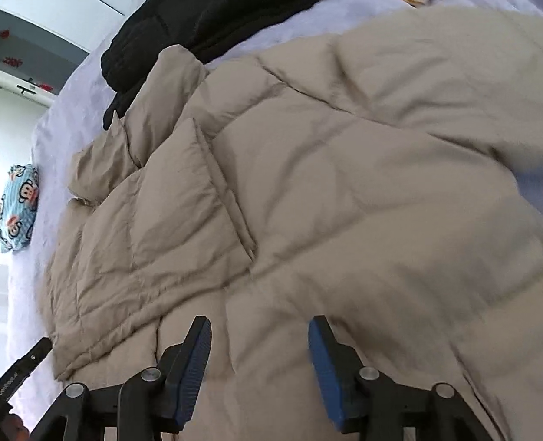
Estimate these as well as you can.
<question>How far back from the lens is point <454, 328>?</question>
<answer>0.093 meters</answer>
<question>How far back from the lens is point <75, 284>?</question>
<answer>0.229 meters</answer>
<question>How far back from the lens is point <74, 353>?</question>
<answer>0.211 meters</answer>
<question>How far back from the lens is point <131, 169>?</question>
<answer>0.263 meters</answer>
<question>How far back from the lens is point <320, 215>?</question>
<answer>0.145 meters</answer>
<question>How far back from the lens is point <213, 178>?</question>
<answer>0.193 meters</answer>
